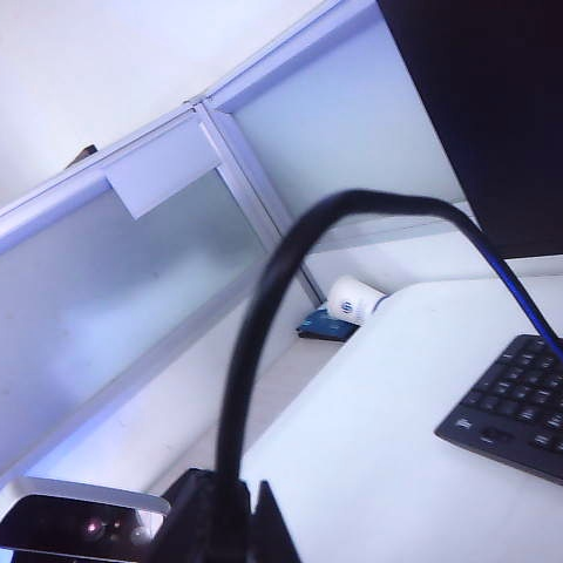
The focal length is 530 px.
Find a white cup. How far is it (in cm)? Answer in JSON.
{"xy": [353, 299], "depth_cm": 81.8}
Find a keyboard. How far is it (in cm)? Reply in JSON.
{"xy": [528, 415], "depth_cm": 42.9}
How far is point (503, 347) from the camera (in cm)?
55.1
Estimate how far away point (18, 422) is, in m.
0.719
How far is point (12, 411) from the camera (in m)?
0.715
